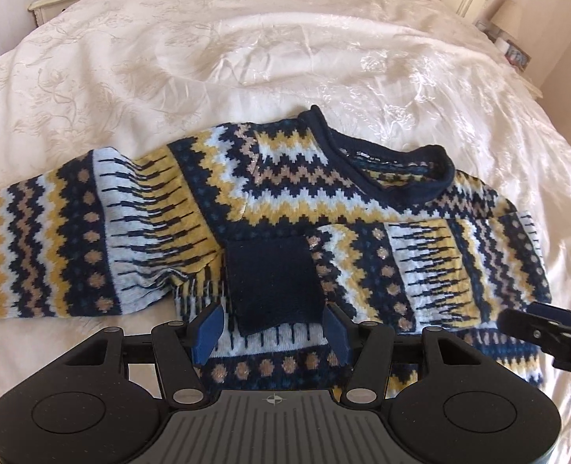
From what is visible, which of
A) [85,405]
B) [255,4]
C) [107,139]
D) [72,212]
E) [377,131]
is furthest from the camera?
[255,4]

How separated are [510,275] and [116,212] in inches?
15.63

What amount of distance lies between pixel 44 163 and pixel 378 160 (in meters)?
0.348

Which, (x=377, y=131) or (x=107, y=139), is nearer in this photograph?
(x=107, y=139)

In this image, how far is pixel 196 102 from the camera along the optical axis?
271 millimetres

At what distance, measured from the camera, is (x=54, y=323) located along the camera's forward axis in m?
0.157

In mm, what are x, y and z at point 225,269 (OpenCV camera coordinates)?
(-43, 27, 211)

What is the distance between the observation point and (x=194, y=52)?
35.4 cm

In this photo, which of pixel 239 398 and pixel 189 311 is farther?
pixel 189 311

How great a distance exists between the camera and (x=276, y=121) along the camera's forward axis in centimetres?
28.7

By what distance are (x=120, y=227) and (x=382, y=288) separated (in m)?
0.208

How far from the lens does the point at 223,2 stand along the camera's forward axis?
49.5 centimetres

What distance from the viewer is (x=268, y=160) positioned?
265 mm

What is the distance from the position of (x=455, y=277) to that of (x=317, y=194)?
156 millimetres

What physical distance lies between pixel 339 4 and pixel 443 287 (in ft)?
2.697

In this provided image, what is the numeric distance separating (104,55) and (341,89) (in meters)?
0.352

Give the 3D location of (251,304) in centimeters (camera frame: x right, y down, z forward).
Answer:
(-2.4, 5.1, 20.1)

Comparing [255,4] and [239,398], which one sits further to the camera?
[255,4]

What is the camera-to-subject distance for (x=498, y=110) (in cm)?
51.0

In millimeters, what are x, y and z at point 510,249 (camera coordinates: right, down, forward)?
(278, 18, 283)

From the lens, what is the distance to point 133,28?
382 millimetres

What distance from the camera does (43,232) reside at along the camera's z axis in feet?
0.555

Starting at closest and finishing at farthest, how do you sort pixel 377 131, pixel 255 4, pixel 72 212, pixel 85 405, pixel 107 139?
1. pixel 85 405
2. pixel 72 212
3. pixel 107 139
4. pixel 377 131
5. pixel 255 4
